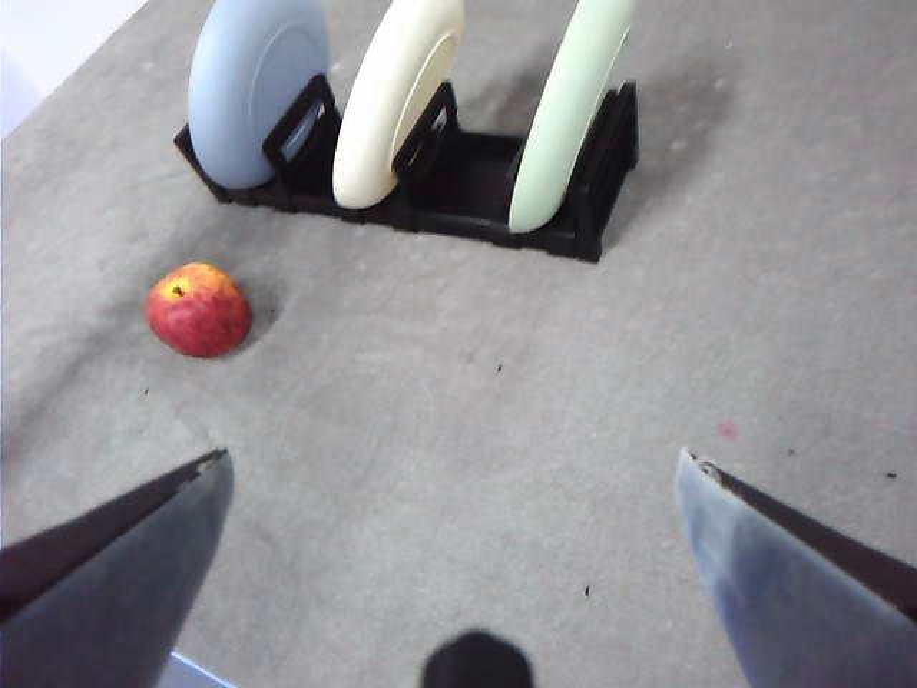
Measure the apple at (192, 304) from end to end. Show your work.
Actual size: about 7.4 cm
Edge pixels: (165, 278), (233, 345)
Size in the image = sqrt((233 - 165)^2 + (345 - 278)^2) = 95 px
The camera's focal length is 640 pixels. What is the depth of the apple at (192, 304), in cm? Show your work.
Depth = focal length * actual size / size in the image = 640 * 7.4 / 95 = 49.9 cm
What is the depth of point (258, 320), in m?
0.55
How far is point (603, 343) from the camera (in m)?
0.46
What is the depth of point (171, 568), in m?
0.10
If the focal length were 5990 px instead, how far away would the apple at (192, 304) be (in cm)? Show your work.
Depth = focal length * actual size / size in the image = 5990 * 7.4 / 95 = 466.6 cm
